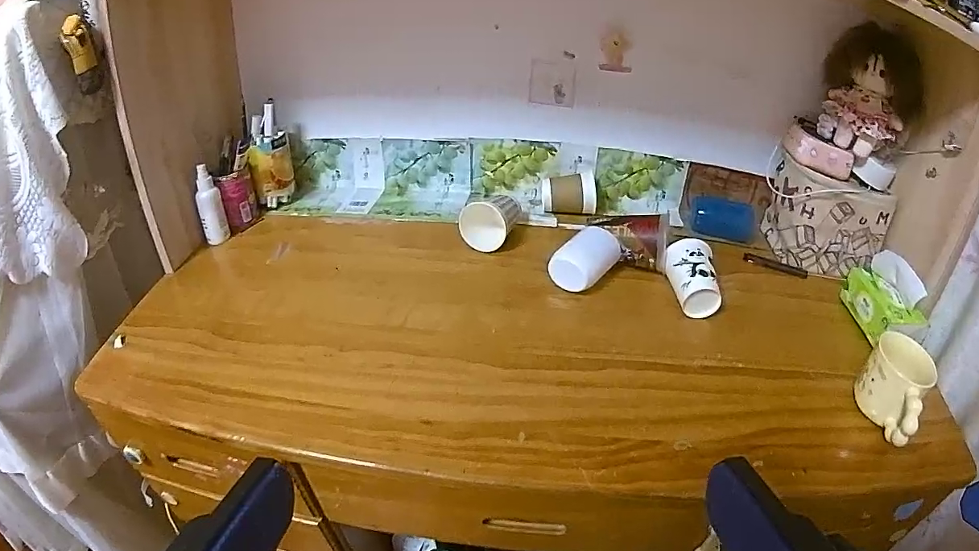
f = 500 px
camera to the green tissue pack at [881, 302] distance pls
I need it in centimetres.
about 51.8 centimetres
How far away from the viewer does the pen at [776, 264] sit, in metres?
about 0.672 metres
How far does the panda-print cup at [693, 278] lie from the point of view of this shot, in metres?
about 0.559 metres
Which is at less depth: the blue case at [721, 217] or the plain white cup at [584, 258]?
the plain white cup
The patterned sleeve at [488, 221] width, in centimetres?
about 7.3 centimetres
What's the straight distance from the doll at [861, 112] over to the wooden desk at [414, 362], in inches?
about 28.0 inches
